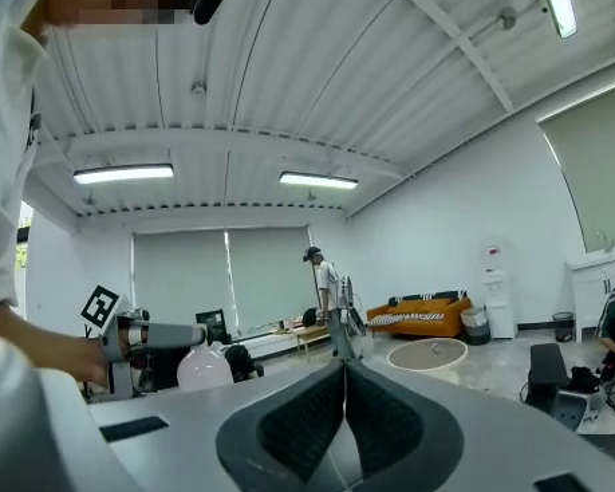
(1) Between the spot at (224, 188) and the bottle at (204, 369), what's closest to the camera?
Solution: the bottle at (204, 369)
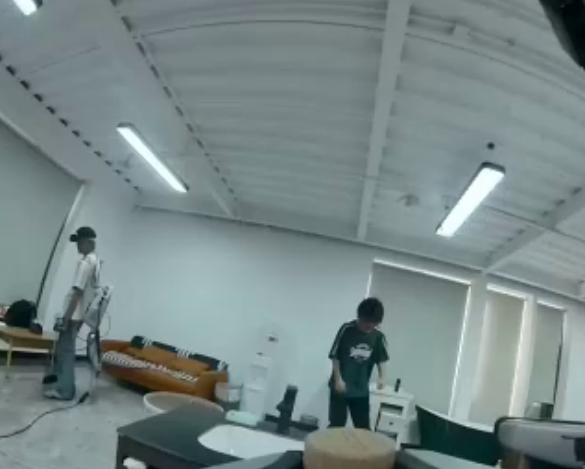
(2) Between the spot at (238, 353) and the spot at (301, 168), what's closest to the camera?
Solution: the spot at (301, 168)
